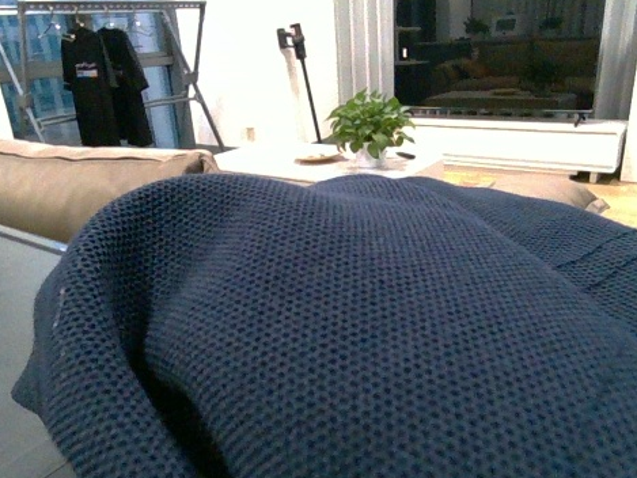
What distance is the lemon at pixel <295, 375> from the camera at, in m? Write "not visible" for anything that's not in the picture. not visible
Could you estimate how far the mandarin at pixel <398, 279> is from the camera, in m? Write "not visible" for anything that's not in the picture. not visible
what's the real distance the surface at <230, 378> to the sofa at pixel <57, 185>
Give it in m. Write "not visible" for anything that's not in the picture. 0.858 m
